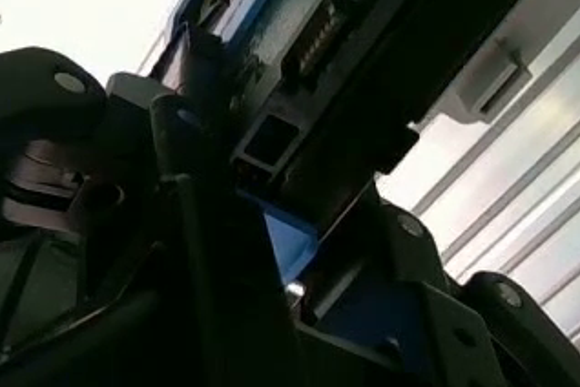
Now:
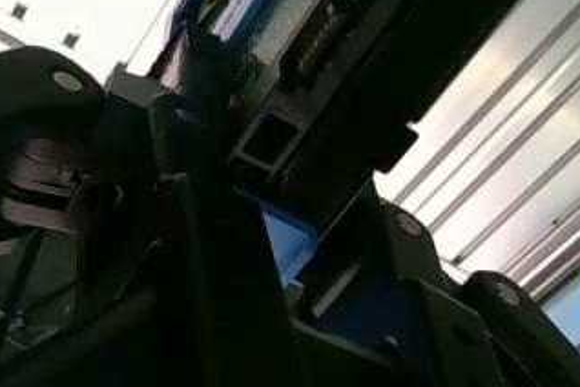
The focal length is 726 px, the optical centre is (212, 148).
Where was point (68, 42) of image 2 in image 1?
hidden
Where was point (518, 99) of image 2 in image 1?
[573, 163]
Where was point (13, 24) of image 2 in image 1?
out of view
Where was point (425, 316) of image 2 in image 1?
on the gripper
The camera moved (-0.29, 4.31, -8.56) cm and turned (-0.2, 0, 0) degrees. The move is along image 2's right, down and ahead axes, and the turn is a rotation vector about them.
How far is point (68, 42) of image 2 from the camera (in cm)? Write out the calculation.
Match in image 1: hidden, so can't triangulate
Estimated depth ≈ 51.9 cm
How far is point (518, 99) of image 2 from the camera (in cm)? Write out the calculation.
Match in image 1: (573, 163)
Lens distortion: small
Corrected for the turn = (573, 163) rotated by (0.2, 0, 0) degrees = (573, 160)
Shift in y = 160 - 99 = 61 px
Pixels from centre = 160 - 148 = 12 px
Depth = (focal length * move down - pixels from centre * move ahead) / shift = (726 * 4.31 - 12 * (-8.56)) / 61 = (3129.06 - (-102.72)) / 61 = 3231.78 / 61 = 53.0 cm
